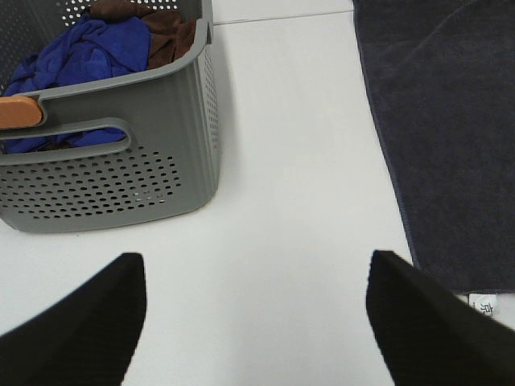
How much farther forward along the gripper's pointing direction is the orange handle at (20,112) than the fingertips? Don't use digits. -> Eighteen centimetres
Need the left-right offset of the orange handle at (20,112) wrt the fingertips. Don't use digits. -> Sixteen centimetres to the left
